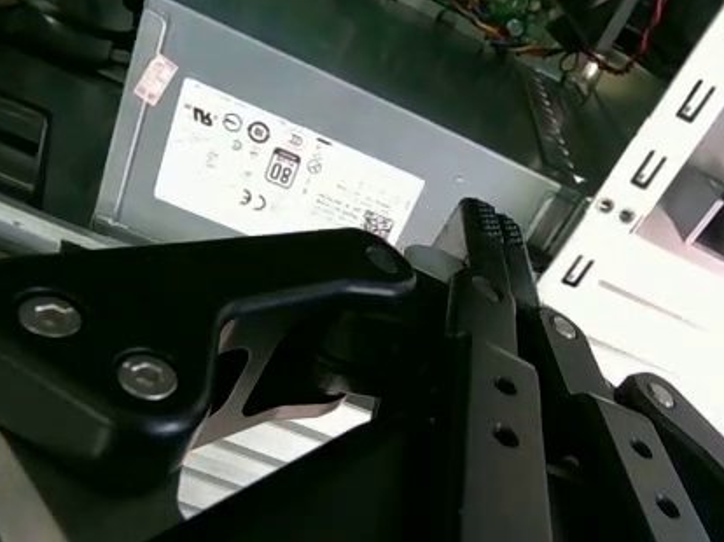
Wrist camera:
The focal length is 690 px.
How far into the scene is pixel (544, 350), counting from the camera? About 11 cm.
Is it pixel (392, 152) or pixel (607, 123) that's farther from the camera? It would be pixel (607, 123).
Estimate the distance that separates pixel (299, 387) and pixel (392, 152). approx 12 cm
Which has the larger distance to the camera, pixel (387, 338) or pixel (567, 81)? pixel (567, 81)
